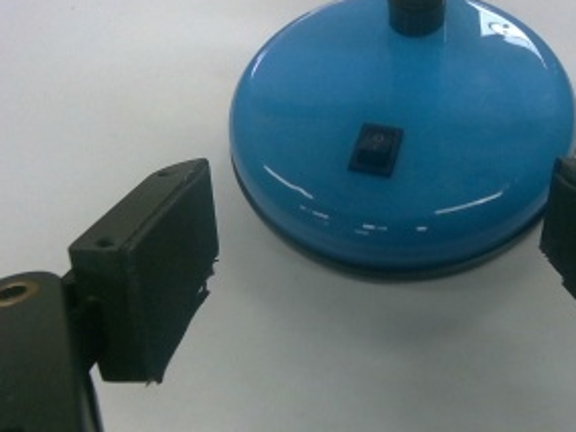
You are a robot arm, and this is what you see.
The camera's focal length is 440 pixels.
required jaw opening for the small black rocker switch at <376, 149>: 15 mm
the blue desk lamp at <402, 128> depth value: 164 mm
distance from camera to the small black rocker switch at <376, 149>: 157 mm
